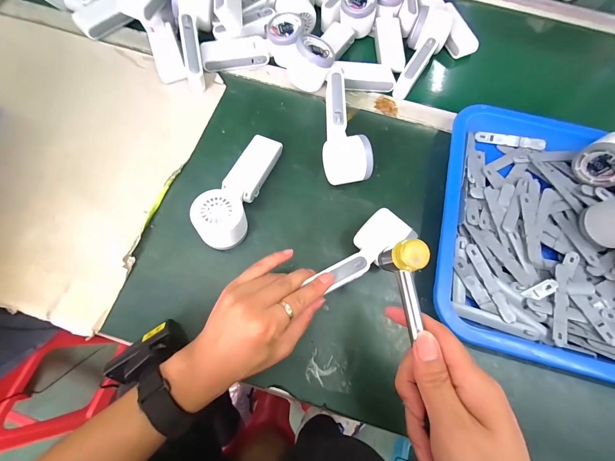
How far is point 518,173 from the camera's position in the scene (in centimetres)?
38.4

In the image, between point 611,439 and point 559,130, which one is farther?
point 559,130

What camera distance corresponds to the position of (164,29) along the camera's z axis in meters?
0.428

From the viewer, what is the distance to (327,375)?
0.970 feet

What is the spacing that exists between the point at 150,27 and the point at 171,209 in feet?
1.026

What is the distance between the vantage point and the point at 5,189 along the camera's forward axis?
13.54 inches

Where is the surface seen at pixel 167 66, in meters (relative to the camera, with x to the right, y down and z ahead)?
(-0.217, -0.255, 0.415)

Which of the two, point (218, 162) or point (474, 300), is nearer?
point (474, 300)

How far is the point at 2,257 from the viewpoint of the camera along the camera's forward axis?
0.330 metres

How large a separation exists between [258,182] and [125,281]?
0.203 meters

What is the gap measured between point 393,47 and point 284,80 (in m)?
0.194

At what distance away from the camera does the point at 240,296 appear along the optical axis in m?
0.249

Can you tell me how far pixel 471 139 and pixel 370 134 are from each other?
14.9 centimetres

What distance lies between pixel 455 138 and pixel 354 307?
0.870 feet

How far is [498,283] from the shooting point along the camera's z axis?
1.036 ft

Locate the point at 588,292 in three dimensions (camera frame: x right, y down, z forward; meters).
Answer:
(0.332, 0.074, 0.315)

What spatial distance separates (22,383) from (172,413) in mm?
642

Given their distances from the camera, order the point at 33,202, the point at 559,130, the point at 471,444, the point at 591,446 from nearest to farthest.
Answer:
the point at 471,444, the point at 591,446, the point at 33,202, the point at 559,130

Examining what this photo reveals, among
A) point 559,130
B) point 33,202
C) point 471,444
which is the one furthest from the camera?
point 559,130

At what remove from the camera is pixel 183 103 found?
0.418m

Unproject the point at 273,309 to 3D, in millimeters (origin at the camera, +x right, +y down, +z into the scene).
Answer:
(-31, 72, 244)

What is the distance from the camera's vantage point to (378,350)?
0.305 m

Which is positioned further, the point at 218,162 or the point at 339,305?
the point at 218,162
